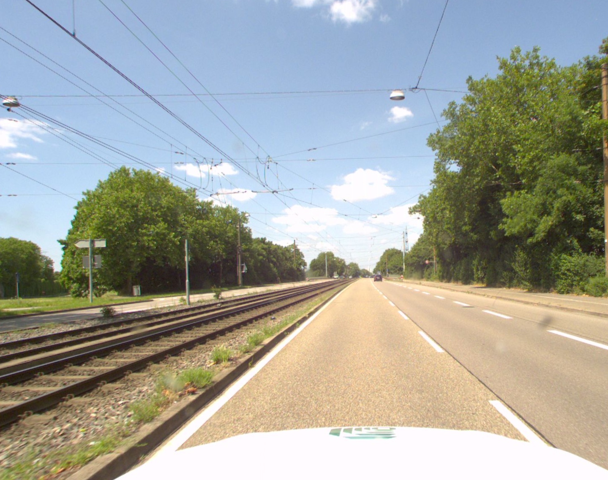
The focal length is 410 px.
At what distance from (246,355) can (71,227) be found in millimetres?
63694

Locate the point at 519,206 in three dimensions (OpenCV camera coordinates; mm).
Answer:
(13789, -2103, 24721)

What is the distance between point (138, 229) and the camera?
161 feet

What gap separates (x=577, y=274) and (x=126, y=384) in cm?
2320

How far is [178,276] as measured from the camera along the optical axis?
2524 inches

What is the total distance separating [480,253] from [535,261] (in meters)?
13.6

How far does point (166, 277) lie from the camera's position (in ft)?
205

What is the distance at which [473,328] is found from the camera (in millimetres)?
10601

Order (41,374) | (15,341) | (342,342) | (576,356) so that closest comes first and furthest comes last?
(576,356), (41,374), (342,342), (15,341)

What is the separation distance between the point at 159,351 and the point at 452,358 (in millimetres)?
6258

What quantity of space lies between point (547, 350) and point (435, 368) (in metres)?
2.89

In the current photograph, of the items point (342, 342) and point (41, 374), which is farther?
point (342, 342)

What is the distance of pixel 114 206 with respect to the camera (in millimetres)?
49548

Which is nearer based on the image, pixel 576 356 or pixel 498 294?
pixel 576 356

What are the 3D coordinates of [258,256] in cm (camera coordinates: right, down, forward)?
(-829, 335, 8138)

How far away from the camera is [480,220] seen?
116 ft

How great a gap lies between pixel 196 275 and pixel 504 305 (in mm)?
57043

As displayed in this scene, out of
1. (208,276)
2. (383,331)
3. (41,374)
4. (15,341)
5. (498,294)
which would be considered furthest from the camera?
(208,276)

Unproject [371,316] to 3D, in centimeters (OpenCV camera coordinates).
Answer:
(246, 272, 1434)

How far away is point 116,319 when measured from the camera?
55.9 ft

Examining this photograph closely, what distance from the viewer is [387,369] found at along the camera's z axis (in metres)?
6.36

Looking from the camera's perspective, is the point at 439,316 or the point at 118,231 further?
the point at 118,231

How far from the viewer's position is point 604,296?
59.7 feet
